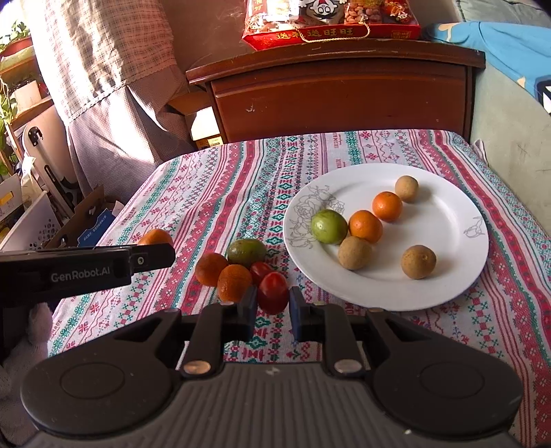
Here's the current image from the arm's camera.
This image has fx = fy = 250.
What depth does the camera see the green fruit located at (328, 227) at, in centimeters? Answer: 21.2 cm.
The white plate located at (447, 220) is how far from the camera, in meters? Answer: 0.214 m.
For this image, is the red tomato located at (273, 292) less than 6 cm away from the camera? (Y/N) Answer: N.
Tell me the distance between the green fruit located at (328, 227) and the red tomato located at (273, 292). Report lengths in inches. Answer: 3.9 in.
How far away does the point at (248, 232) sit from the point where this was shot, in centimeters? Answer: 27.2 cm.
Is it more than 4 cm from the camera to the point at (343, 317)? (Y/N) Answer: Y.
